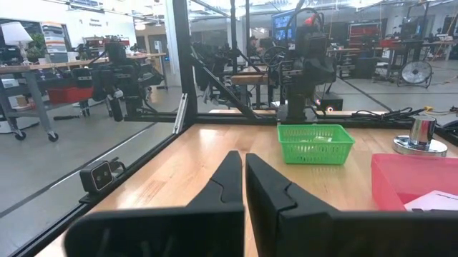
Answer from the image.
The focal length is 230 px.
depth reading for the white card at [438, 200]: 33.8 cm
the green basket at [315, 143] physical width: 13.9 cm
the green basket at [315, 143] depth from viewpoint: 47.5 cm
